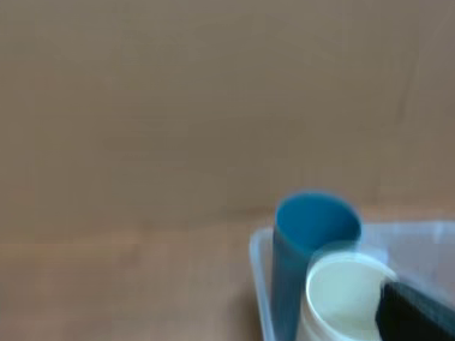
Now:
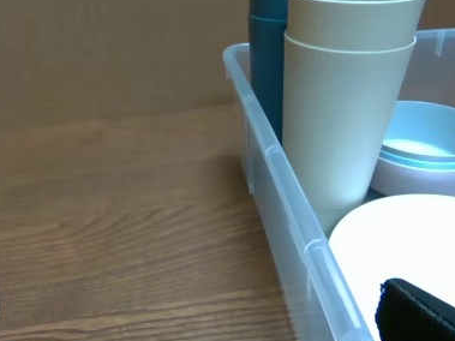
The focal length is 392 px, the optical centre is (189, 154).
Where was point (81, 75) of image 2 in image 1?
[121, 195]
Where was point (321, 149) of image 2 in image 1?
out of view
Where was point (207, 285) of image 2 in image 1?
out of view
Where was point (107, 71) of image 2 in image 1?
[144, 193]
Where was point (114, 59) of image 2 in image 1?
[151, 185]
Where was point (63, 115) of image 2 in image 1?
[104, 223]
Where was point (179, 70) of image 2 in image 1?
[208, 191]
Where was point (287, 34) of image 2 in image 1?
[303, 311]
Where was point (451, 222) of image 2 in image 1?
out of view
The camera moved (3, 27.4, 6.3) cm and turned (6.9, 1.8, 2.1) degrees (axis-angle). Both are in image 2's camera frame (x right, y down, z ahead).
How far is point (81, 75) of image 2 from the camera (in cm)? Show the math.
Match in image 1: (121, 195)
Lens distortion: small
Without the rotation = (121, 195) rotated by (-6.9, -1.8, -2.1) degrees = (109, 247)
Parallax in y = 247 − 75 = 172 px
Pixels from centre = 247 − 154 = 93 px
Depth = (focal length × move down − pixels from centre × move ahead) ÷ parallax = (392 × 27.4 − 93 × 6.3) ÷ 172 = (10740.8 − 585.9) ÷ 172 = 10154.9 ÷ 172 = 59.0 cm
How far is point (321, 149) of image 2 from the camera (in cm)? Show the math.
Match in image 1: out of view, so can't triangulate
Depth by eye ≈ 30.0 cm
